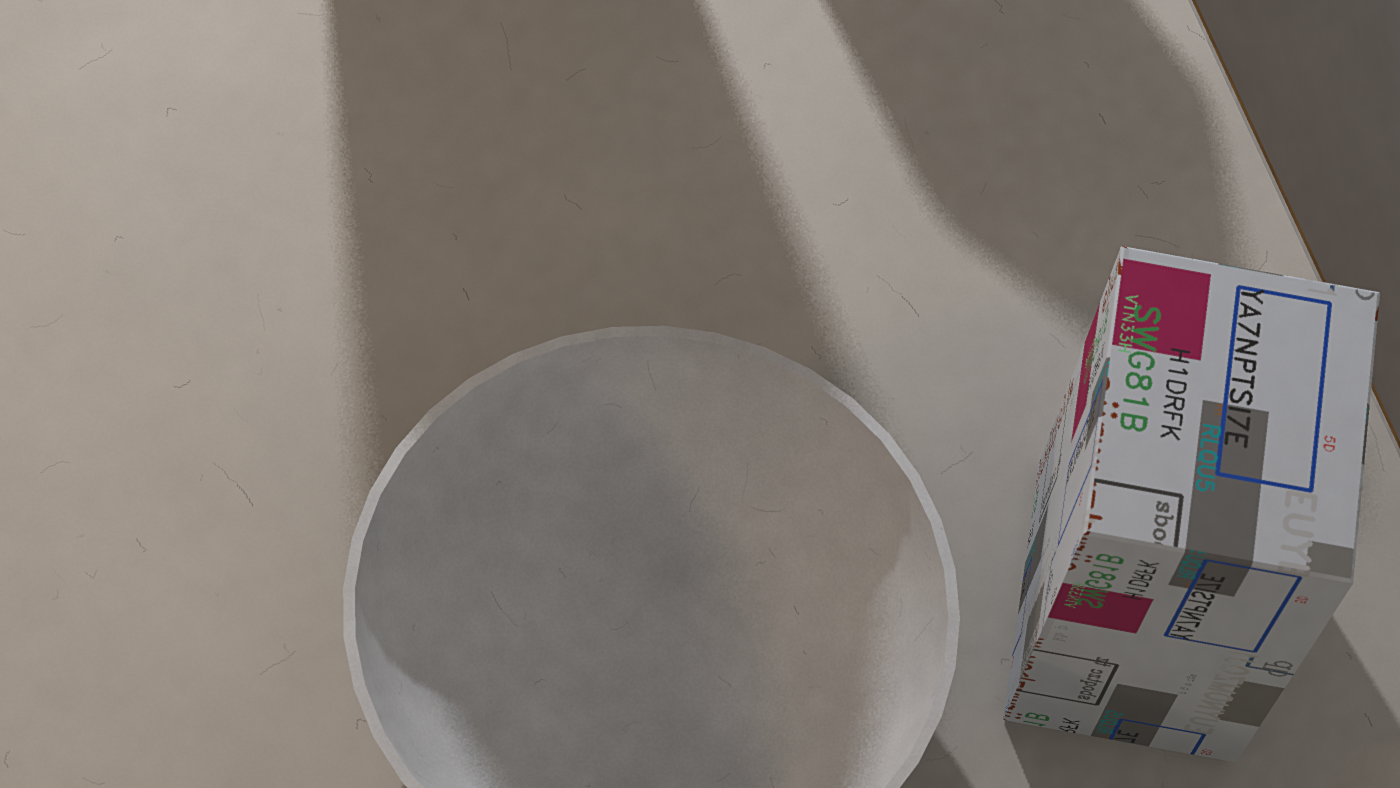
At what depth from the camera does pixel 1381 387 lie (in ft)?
5.444

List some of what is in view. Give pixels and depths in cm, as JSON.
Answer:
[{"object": "box", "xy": [1194, 504], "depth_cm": 76.5}]

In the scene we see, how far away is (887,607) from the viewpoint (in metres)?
0.862

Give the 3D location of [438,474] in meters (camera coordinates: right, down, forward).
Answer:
(-0.070, 0.021, 0.859)

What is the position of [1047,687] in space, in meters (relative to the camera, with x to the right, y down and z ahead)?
(0.092, 0.078, 0.854)

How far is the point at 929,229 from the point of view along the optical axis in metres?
0.945

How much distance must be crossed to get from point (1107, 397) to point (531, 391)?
16.9 centimetres

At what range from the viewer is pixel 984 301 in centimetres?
93.6

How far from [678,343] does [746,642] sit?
0.284 ft

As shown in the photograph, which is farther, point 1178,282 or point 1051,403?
point 1051,403

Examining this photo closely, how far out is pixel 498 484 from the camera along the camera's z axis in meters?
0.876

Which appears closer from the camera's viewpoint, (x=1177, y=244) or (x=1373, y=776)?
(x=1373, y=776)

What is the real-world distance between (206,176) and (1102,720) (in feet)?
0.993

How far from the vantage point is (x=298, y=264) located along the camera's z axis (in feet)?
3.047

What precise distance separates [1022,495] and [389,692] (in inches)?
7.63

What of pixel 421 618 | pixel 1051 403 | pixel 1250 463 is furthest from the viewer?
pixel 1051 403

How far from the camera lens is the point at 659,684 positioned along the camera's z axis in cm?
87.7

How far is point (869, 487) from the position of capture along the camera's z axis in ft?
2.831
